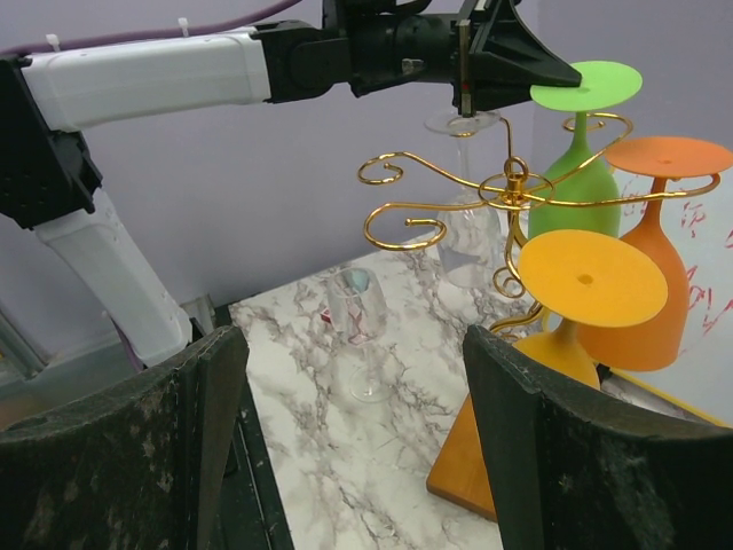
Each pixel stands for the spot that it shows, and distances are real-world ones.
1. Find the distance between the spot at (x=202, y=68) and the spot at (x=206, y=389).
33.7 cm
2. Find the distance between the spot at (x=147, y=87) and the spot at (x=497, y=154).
75.1 cm
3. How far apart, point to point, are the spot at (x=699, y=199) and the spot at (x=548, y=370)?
54.2 cm
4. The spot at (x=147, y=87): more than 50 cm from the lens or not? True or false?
false
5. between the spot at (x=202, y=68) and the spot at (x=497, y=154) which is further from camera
the spot at (x=497, y=154)
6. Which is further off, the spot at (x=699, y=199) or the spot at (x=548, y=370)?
the spot at (x=699, y=199)
